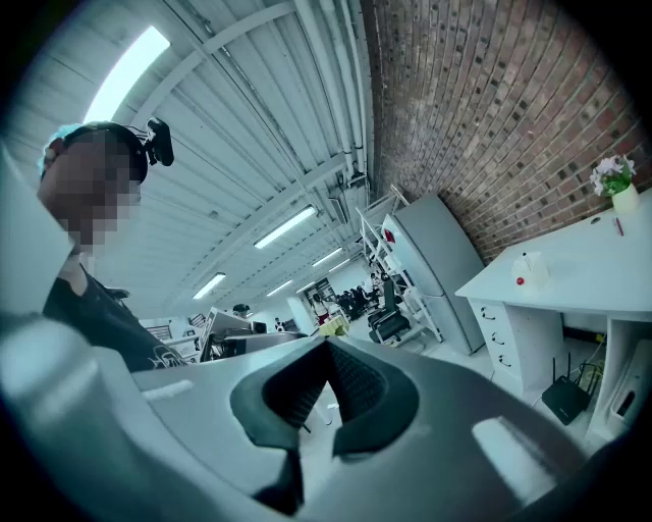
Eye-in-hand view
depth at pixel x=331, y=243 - 159.5 inches
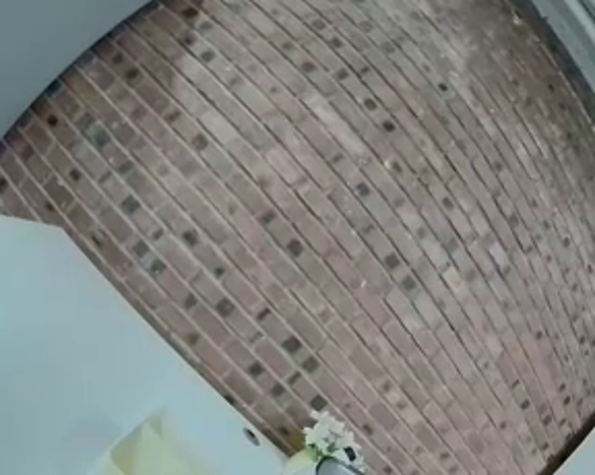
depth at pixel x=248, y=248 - 30.3 inches
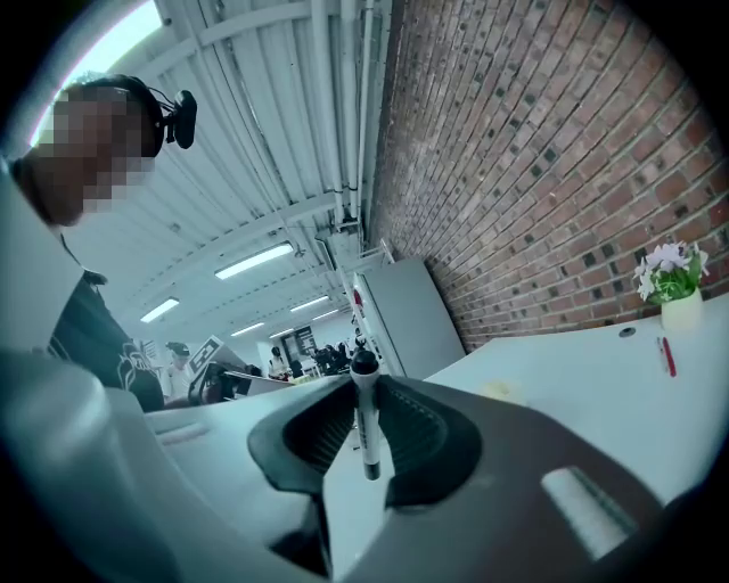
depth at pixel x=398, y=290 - 47.6 inches
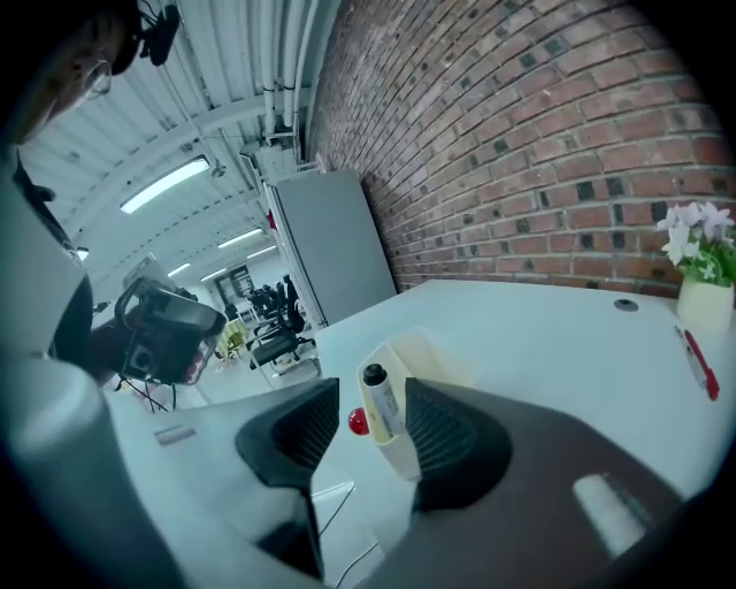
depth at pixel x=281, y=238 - 33.7 inches
